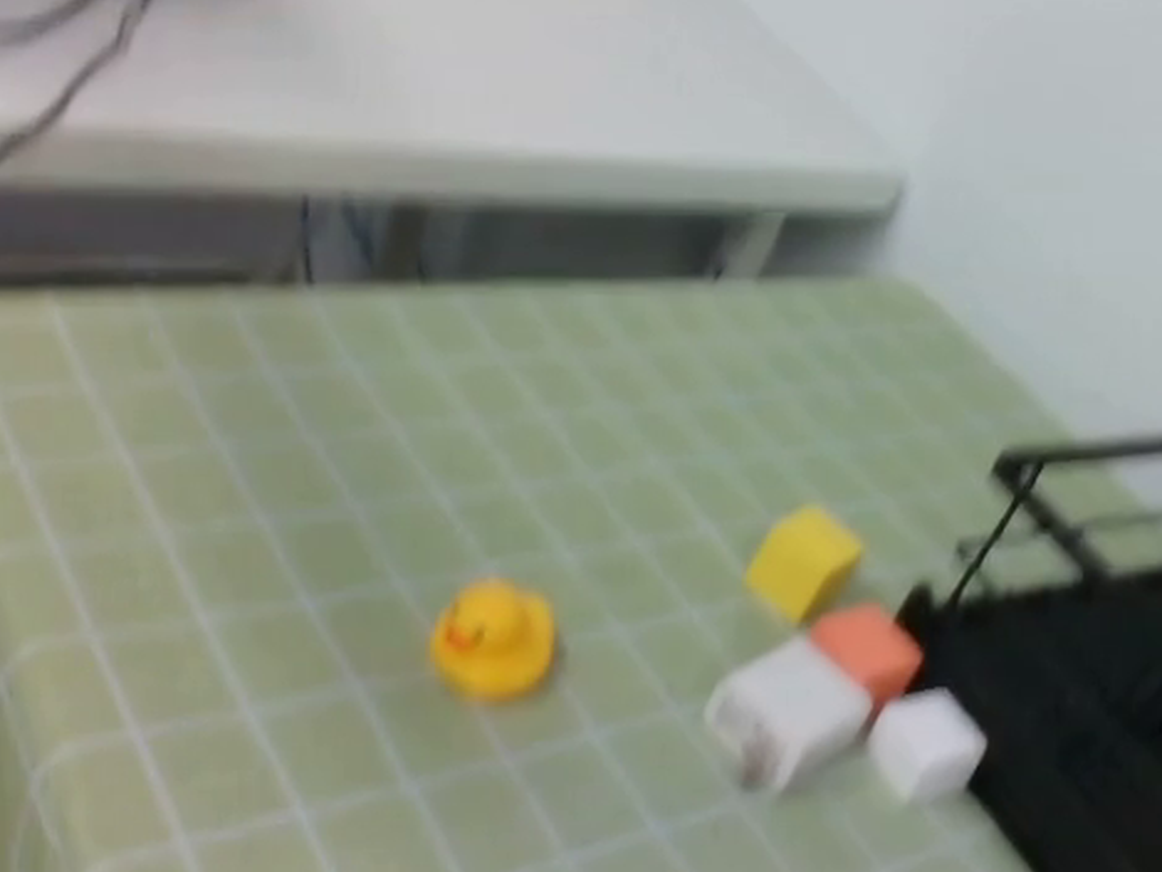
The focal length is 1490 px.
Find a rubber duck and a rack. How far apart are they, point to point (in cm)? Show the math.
Rubber duck: at (495, 638), depth ≈ 56.1 cm
Rack: at (1116, 687), depth ≈ 68.8 cm
Difference in the image plane ≈ 26.5 cm
Depth difference = 68.8 - 56.1 = 12.7 cm
Distance = sqrt(difference in the image plane^2 + depth difference^2) = sqrt(26.5^2 + 12.7^2) = 29.4 cm
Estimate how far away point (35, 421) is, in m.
0.61
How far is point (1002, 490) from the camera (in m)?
0.81
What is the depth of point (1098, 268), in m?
0.95
